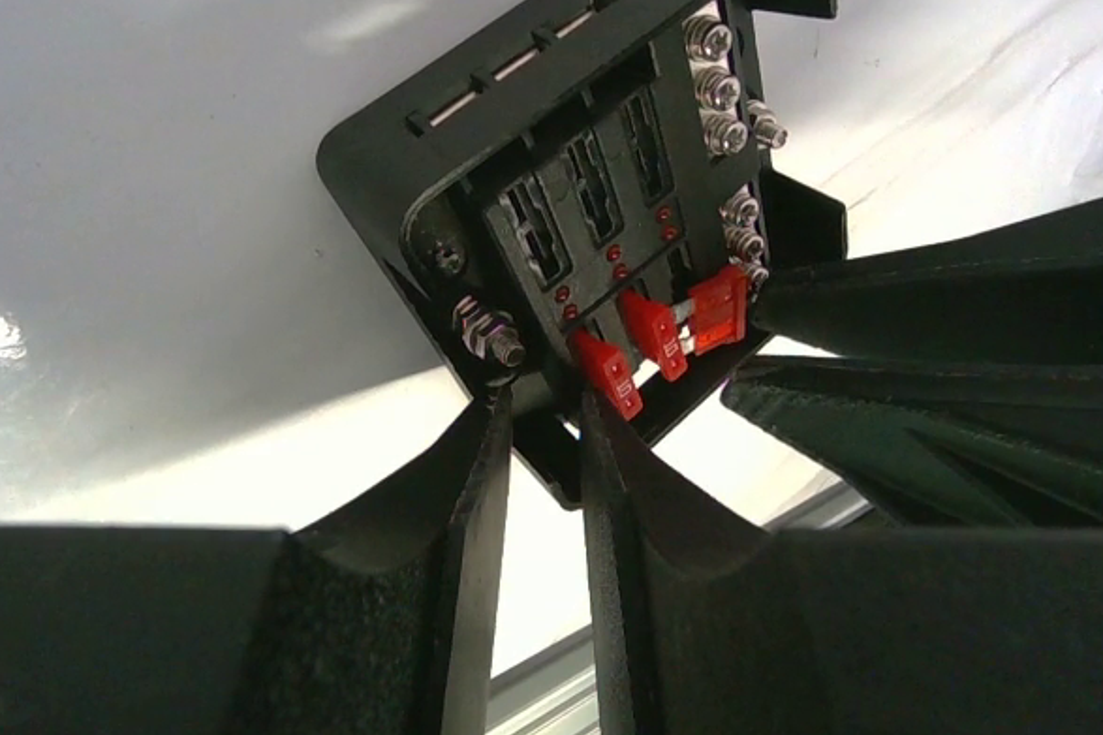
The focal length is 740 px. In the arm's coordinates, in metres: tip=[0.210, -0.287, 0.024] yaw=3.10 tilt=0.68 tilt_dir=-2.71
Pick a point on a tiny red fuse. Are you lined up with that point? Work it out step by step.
Tiny red fuse: at (718, 299)
Spot straight below the gripper: (514, 396)
Gap right in the picture ≈ 0.046 m
Gap up in the picture ≈ 0.013 m
Picture right, in the arm's axes = (cos(yaw), sin(yaw)) = (cos(3.10), sin(3.10)) = (-0.999, 0.042)
Picture up, in the arm's axes = (-sin(yaw), cos(yaw)) = (-0.042, -0.999)
Move = gap right * picture right + gap up * picture up = 0.046 * (-0.999, 0.042) + 0.013 * (-0.042, -0.999) = (-0.046, -0.011) m
Goal = tip + move = (0.210, -0.287) + (-0.046, -0.011) = (0.164, -0.298) m
Length of the move = sqrt((-0.046)^2 + (-0.011)^2) = 0.047 m
Lined up (within 0.02 m)? 0.047 >= 0.02, so no
